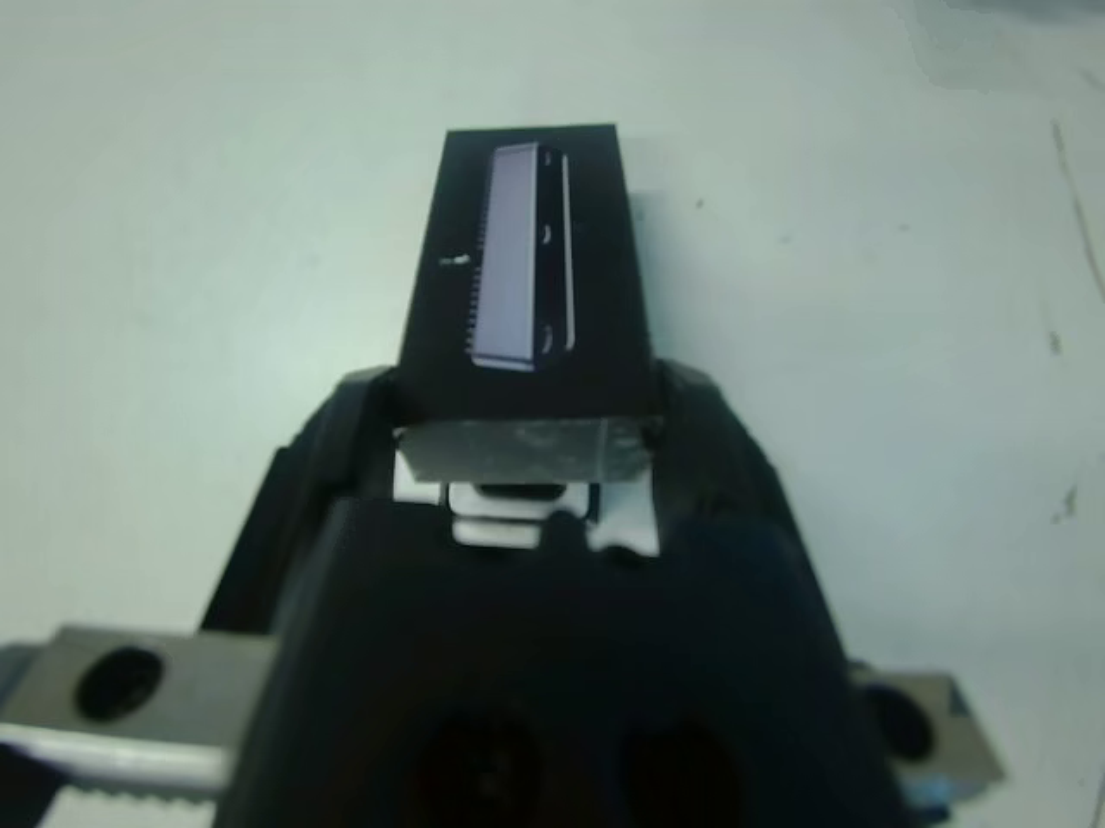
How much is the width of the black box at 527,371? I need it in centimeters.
5.3 cm
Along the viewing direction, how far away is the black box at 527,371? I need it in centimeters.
10.5 cm
